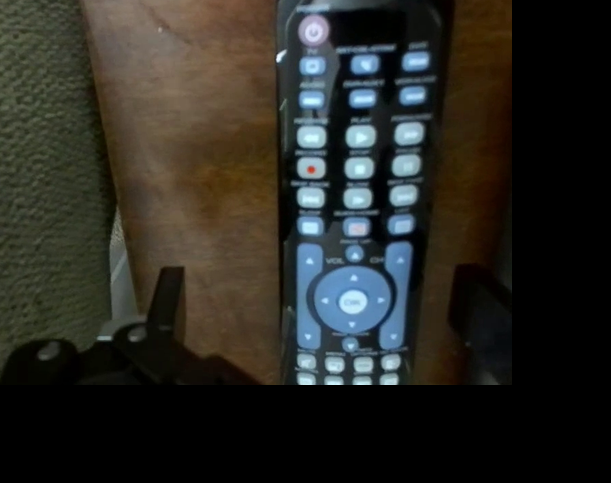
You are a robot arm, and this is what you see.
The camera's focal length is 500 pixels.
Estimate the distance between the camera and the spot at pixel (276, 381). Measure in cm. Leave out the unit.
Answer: 21.7
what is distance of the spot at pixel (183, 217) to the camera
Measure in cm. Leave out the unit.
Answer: 19.1
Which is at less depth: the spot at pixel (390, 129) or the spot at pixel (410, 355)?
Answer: spot at pixel (390, 129)
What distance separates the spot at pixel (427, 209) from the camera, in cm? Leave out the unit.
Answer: 15.9
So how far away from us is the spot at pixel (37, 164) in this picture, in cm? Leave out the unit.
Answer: 14.9
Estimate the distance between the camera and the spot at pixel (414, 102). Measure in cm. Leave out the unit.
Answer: 14.6
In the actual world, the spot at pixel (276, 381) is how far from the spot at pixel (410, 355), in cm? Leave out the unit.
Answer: 6.5
